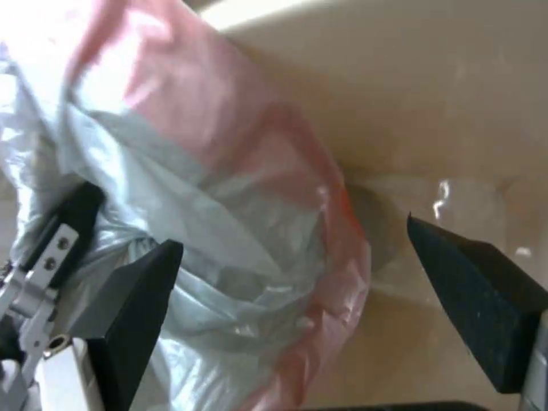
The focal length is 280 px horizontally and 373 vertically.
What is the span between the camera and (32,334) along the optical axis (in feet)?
0.48

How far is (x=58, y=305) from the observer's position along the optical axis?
0.16 metres

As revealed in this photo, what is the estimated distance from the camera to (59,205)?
0.16 meters

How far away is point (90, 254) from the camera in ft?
0.59

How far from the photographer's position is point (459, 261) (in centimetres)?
9.0

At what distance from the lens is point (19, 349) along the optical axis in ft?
0.49

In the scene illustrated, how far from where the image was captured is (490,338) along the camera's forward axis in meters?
0.08

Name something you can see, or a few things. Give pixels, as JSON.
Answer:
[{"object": "trash can", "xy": [456, 115]}]

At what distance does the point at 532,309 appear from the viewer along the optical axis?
2.79 inches

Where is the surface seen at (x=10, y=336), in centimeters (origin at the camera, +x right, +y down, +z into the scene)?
(-14.5, 5.4, 14.9)
